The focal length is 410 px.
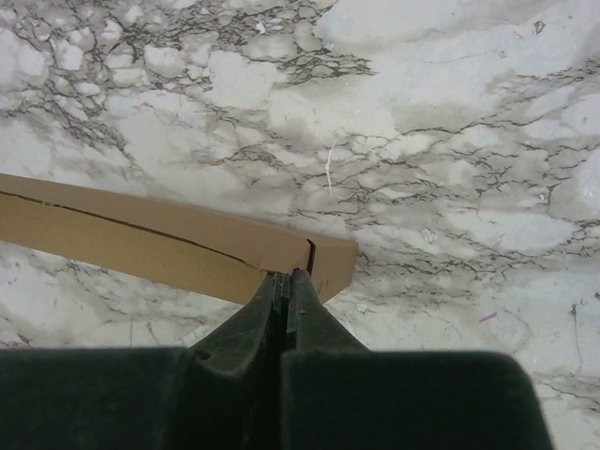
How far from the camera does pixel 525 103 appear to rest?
25.2cm

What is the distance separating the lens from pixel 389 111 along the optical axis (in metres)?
0.28

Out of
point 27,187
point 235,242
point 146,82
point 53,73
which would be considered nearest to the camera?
point 235,242

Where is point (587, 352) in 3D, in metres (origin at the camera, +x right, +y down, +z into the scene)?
(0.179, 0.079, 0.248)

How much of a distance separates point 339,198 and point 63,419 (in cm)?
26.3

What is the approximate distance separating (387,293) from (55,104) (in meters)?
0.32

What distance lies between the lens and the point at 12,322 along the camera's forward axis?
14.96 inches

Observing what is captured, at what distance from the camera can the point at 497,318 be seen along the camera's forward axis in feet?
0.86

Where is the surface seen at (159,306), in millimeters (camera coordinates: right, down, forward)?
(-115, 66, 334)

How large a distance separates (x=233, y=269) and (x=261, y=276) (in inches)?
0.48

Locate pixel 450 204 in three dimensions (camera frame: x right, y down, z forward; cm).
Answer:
(9.9, -1.3, 26.7)

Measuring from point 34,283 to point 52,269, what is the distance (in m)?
0.03

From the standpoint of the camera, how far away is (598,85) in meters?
0.24

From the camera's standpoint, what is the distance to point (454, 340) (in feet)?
0.89

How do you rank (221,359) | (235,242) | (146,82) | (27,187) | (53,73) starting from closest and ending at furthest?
(221,359) < (235,242) < (27,187) < (146,82) < (53,73)

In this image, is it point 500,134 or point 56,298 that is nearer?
point 500,134

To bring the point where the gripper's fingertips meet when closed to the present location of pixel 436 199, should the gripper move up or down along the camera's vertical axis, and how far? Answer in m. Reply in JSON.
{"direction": "up", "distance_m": 0.037}

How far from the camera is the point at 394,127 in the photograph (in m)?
0.28

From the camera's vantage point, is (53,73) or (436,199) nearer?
(436,199)

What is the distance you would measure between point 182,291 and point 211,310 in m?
0.03

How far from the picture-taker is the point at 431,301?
273 mm

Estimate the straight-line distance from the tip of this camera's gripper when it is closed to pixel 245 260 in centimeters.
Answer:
2.2

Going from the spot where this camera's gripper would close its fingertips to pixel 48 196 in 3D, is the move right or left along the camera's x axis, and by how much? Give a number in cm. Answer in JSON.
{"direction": "left", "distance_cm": 11.8}

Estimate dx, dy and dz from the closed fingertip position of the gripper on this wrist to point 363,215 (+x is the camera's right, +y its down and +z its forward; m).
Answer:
(0.047, -0.027, 0.134)

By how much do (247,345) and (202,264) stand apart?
9.5cm

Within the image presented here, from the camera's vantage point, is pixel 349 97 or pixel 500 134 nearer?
pixel 500 134

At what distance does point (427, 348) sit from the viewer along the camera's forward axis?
0.28m
